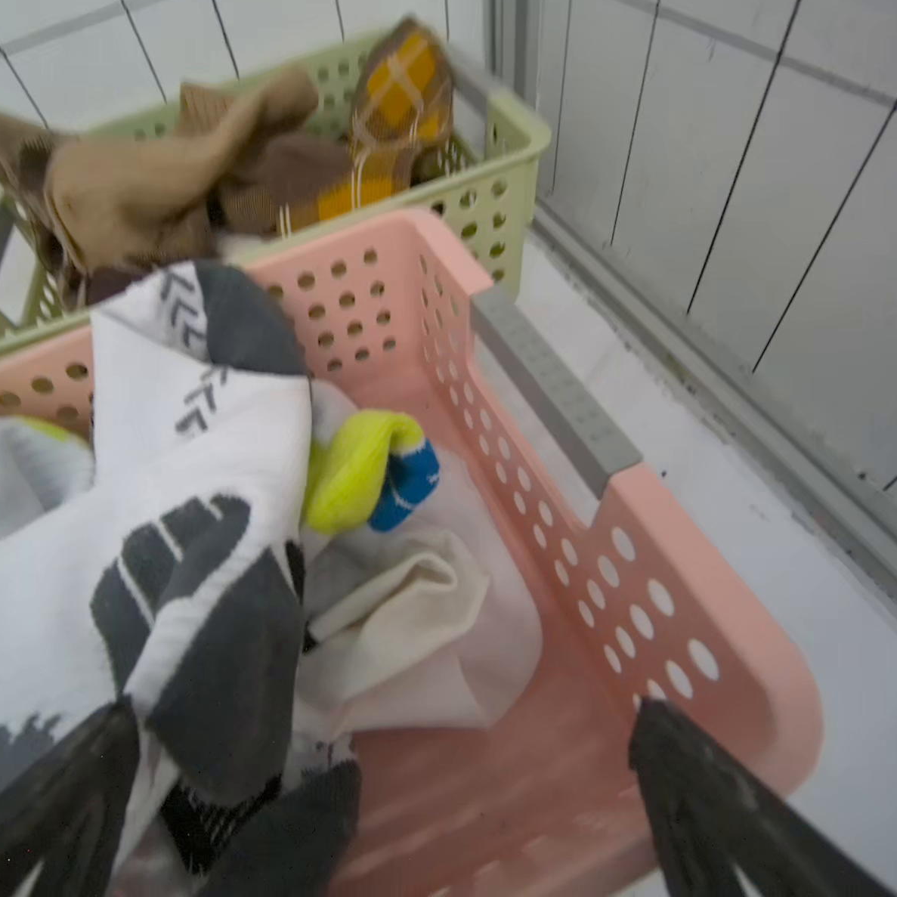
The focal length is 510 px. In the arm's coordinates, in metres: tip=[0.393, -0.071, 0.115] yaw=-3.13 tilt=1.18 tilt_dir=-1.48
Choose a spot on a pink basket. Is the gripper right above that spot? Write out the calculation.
Pink basket: at (505, 810)
Spot straight below the gripper: (435, 805)
Error right in the image ≈ 0.022 m
Error up in the image ≈ -0.002 m
Image right, in the arm's axes = (cos(yaw), sin(yaw)) = (cos(-3.13), sin(-3.13)) = (-1.000, -0.012)
Image up, in the arm's axes = (-sin(yaw), cos(yaw)) = (0.012, -1.000)
Move = error right · image right + error up · image up = 0.022 · (-1.000, -0.012) + (-0.002) · (0.012, -1.000) = (-0.022, 0.002) m
Goal = tip + move = (0.393, -0.071) + (-0.022, 0.002) = (0.371, -0.069) m
Length of the move = √((-0.022)² + 0.002²) = 0.022 m
Lined up (within 0.02 m)? 0.022 ≥ 0.02, so no
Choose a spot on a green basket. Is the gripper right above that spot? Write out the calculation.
Green basket: at (480, 199)
Spot straight below the gripper: (435, 805)
Error right in the image ≈ 0.041 m
Error up in the image ≈ 0.205 m
Image right, in the arm's axes = (cos(yaw), sin(yaw)) = (cos(-3.13), sin(-3.13)) = (-1.000, -0.012)
Image up, in the arm's axes = (-sin(yaw), cos(yaw)) = (0.012, -1.000)
Move = error right · image right + error up · image up = 0.041 · (-1.000, -0.012) + 0.205 · (0.012, -1.000) = (-0.039, -0.205) m
Goal = tip + move = (0.393, -0.071) + (-0.039, -0.205) = (0.354, -0.276) m
Length of the move = √((-0.039)² + (-0.205)²) = 0.209 m
Lined up (within 0.02 m)? 0.209 ≥ 0.02, so no
